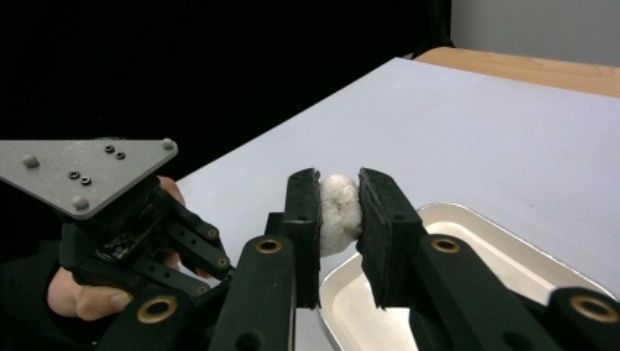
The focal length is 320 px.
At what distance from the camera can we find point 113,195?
15.5 cm

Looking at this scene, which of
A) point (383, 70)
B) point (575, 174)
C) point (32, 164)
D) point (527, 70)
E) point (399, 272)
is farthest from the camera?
point (383, 70)

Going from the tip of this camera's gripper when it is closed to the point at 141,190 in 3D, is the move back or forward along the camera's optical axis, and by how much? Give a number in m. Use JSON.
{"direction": "forward", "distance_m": 0.070}

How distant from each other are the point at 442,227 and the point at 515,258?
60 mm

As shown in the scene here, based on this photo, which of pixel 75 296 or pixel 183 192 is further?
pixel 183 192

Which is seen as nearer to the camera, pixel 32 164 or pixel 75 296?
pixel 32 164

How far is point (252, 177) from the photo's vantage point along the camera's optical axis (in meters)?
0.452

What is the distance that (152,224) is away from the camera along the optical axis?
200 millimetres

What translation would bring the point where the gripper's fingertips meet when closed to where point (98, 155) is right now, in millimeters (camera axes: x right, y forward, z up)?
(-118, 51, 17)

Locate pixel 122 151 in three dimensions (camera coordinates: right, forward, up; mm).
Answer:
(-100, 168, 13)

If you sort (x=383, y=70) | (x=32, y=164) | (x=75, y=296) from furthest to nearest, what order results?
(x=383, y=70)
(x=75, y=296)
(x=32, y=164)

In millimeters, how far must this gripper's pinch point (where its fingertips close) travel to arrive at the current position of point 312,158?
325

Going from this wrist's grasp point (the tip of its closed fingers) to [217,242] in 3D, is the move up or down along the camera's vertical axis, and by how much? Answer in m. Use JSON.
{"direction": "down", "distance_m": 0.039}

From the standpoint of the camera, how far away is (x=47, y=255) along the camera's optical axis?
0.789 feet

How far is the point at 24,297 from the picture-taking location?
0.228 meters

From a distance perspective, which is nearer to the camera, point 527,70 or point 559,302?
point 559,302

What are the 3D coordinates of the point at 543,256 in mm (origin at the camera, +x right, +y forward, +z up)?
(159, 214, -55)

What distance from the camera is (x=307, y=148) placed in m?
0.460

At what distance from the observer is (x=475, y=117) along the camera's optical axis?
381 mm

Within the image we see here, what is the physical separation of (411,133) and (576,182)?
0.177 m

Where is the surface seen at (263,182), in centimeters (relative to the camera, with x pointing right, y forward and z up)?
(-6.2, 43.3, -0.9)

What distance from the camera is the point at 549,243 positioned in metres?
0.237

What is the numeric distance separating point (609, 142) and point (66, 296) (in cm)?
45.9

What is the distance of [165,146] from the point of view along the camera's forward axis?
17.7 centimetres

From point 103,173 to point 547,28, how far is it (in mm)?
1348

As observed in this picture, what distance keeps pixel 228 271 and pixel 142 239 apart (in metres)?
0.057

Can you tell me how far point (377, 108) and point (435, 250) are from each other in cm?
43.4
